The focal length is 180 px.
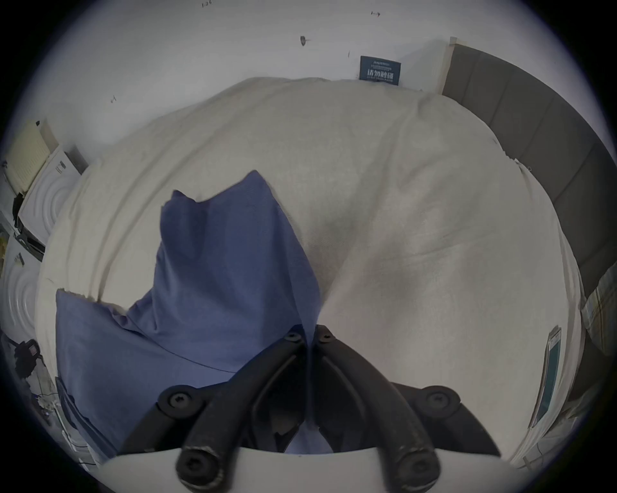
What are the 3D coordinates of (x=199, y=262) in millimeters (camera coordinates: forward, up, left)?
(150, -15, 101)

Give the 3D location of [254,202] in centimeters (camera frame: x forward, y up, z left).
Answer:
(17.5, 4.5, 5.4)

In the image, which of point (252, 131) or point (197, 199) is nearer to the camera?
point (197, 199)

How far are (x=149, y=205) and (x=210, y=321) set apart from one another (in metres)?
0.215

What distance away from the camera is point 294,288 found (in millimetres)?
136

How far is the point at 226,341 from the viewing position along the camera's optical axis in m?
0.122

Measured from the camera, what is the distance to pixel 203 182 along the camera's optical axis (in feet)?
0.687

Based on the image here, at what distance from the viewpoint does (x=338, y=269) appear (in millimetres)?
146

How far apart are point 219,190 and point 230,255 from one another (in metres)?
0.099

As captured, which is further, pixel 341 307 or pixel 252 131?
pixel 252 131

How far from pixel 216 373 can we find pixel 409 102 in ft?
2.033

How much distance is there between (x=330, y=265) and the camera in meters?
0.148

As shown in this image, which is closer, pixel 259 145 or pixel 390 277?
pixel 390 277

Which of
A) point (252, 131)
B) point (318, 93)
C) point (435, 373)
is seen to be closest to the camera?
point (435, 373)

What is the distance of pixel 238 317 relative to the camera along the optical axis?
0.127 m

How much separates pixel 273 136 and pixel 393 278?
0.257 m

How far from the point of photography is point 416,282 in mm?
138

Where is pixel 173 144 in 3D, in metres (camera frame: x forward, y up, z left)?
(0.284, 0.221, 0.294)

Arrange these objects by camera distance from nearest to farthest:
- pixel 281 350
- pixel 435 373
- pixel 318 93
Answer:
pixel 281 350 → pixel 435 373 → pixel 318 93

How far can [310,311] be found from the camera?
0.127 m

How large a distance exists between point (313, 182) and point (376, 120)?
0.207 meters

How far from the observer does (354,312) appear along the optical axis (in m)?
0.131

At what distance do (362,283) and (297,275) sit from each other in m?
0.052
